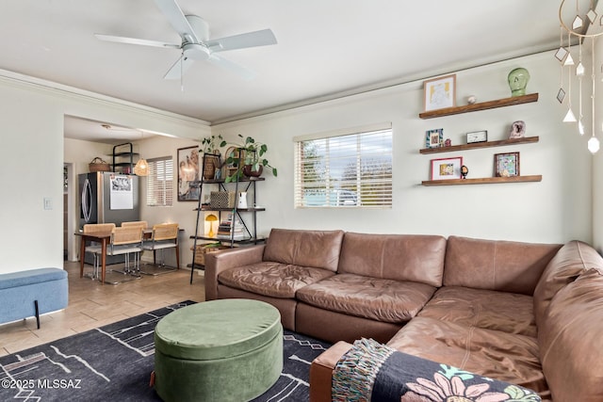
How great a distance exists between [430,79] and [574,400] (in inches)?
112

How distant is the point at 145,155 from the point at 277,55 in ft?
15.3

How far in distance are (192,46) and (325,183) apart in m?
2.16

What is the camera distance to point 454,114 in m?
2.90

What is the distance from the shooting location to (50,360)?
2242 millimetres

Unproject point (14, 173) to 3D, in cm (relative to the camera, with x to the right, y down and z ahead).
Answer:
(-290, -28, 309)

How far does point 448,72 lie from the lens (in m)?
2.94

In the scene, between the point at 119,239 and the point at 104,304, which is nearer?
the point at 104,304

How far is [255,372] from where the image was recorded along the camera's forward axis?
5.72 feet

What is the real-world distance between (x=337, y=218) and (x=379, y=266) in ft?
2.93

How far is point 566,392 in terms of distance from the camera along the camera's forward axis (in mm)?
858

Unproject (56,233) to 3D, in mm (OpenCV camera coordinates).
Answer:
(-2706, 353, 3371)

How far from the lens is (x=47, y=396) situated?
182 centimetres

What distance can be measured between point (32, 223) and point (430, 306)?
12.8 feet

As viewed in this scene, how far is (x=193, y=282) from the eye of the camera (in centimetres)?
444

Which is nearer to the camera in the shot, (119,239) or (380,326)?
(380,326)

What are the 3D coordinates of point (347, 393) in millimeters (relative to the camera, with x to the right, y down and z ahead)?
(153, 648, 1026)

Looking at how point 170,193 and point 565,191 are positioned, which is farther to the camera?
point 170,193

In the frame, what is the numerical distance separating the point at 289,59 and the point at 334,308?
2183 millimetres

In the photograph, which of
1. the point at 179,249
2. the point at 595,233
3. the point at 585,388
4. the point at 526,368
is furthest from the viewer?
the point at 179,249

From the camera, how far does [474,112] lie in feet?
9.23

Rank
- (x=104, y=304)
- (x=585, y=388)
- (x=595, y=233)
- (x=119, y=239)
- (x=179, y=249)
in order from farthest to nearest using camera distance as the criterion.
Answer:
1. (x=179, y=249)
2. (x=119, y=239)
3. (x=104, y=304)
4. (x=595, y=233)
5. (x=585, y=388)

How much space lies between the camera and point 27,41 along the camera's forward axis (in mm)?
2436
